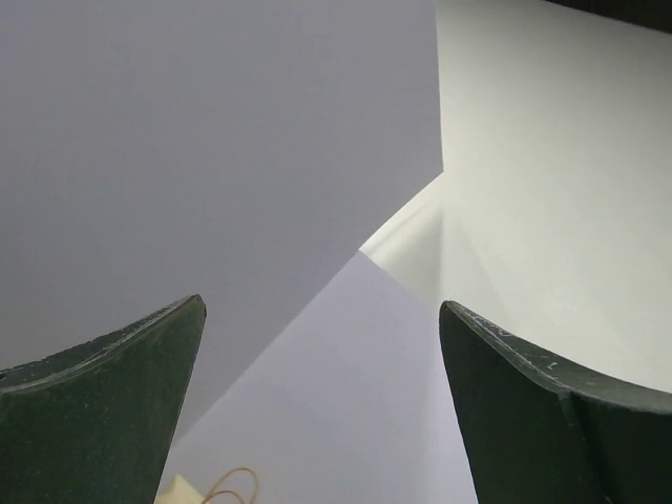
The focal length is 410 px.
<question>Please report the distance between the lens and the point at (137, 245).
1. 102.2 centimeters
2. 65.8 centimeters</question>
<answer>2</answer>
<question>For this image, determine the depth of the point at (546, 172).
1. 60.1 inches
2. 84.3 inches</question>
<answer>1</answer>
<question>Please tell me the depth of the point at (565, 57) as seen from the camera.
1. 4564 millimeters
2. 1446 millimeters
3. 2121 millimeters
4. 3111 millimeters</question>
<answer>3</answer>
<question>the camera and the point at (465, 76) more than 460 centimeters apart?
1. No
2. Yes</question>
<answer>1</answer>
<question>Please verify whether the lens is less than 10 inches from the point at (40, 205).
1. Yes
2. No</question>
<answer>2</answer>
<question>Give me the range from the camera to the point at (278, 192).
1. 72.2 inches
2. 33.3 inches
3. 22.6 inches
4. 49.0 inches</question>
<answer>2</answer>
